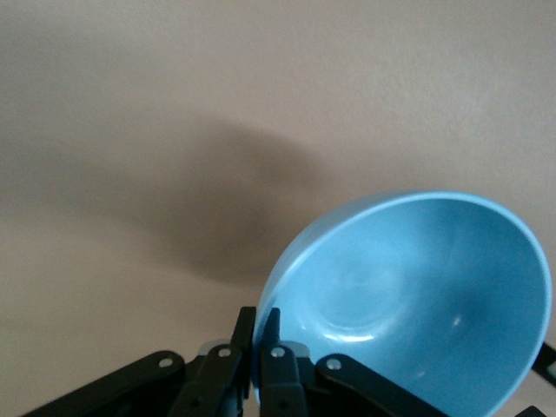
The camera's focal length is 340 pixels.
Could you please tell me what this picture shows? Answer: It shows a light blue bowl held at its rim by a black gripper, above a plain beige surface.
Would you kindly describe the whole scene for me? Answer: A black robotic gripper reaches in from the bottom of the view and has its fingers on either side of the rim of a tilted, glossy light blue bowl. Behind it is a plain beige surface with a soft, dark shadow to the left of the bowl. Part of another black gripper-like piece is visible at the lower right edge.
Estimate the real-world distance between the blue bowl located at x=417, y=295 and the spot at x=275, y=288. (in cm) Digits only. Answer: 8.8
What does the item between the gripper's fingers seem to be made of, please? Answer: It seems to be made of smooth, glossy plastic or glazed ceramic.
is the spot at x=429, y=36 behind the blue bowl located at x=417, y=295 depth-wise Answer: yes
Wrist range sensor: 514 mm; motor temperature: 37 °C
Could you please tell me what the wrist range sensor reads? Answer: It reads 514 mm.
